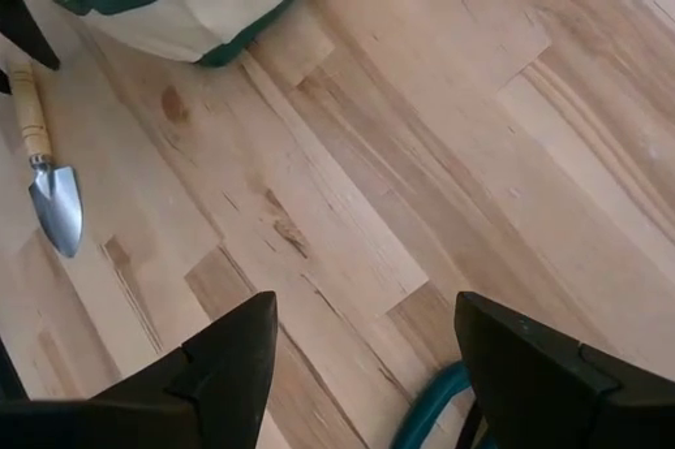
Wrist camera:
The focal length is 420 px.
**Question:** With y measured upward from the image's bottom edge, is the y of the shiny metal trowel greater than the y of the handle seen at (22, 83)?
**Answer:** No

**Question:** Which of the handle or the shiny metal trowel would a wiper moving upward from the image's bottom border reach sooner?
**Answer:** The shiny metal trowel

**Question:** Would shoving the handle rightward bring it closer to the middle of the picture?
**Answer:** Yes

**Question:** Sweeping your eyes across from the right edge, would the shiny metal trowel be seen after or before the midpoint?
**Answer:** After

